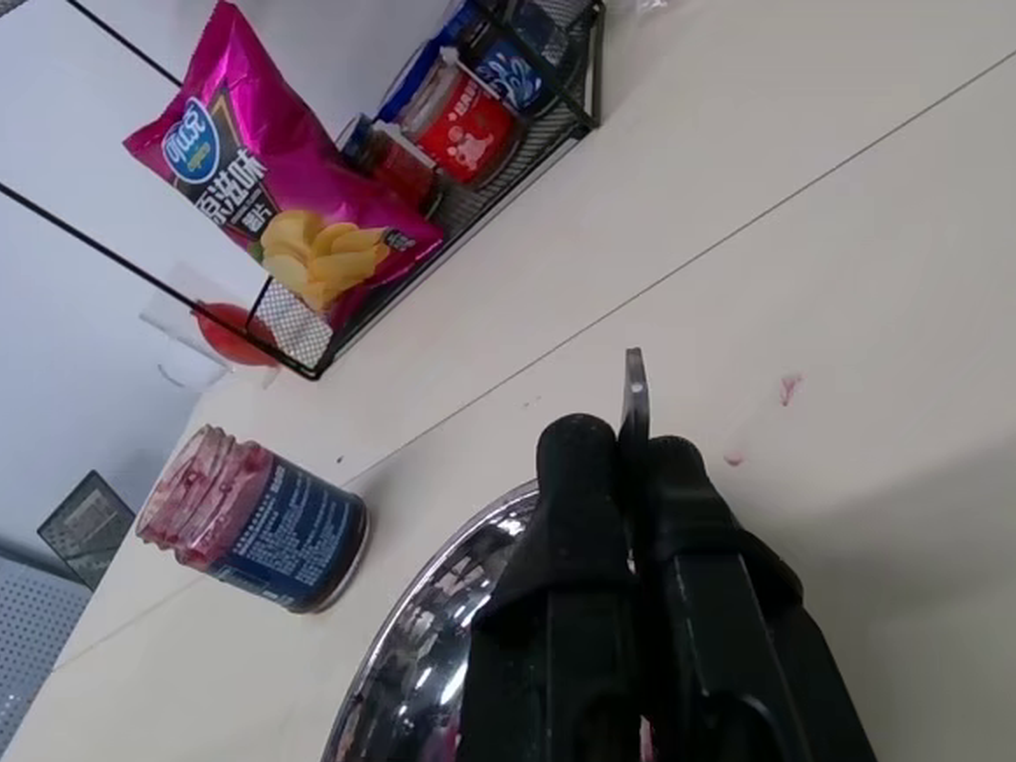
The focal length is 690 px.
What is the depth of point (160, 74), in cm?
62.1
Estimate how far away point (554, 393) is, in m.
0.261
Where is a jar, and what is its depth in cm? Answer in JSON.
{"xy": [377, 156], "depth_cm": 51.4}
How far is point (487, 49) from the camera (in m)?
0.428
